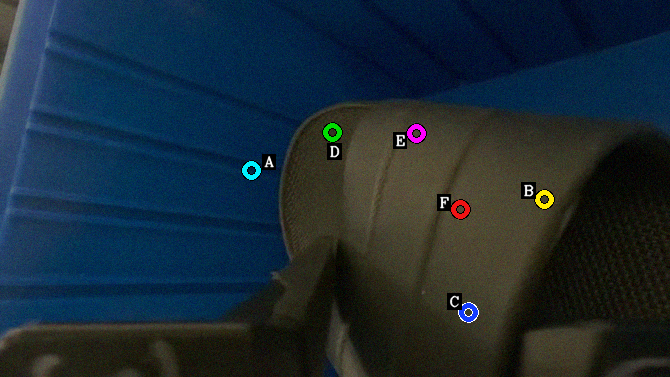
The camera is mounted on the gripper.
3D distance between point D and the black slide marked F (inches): 2.5
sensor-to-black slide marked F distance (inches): 2.7
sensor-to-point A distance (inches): 7.0
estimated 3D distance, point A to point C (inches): 5.4
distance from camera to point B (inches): 2.4
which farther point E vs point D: point D
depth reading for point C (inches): 2.5
